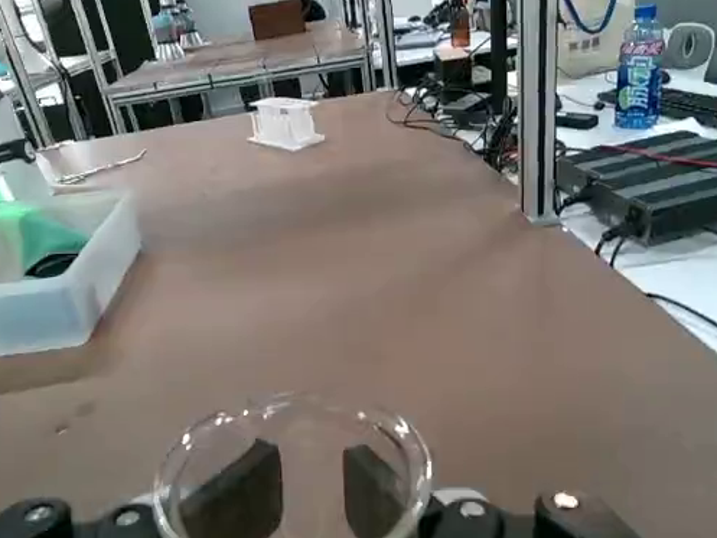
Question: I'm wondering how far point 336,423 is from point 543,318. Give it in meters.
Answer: 0.466m

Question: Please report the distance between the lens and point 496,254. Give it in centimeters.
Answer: 75.1cm

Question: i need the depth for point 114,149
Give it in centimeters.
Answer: 164.4cm

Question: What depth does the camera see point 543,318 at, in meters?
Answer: 0.611m

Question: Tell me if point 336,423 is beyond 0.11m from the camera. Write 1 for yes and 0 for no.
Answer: 1

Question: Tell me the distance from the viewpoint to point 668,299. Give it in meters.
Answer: 0.613m

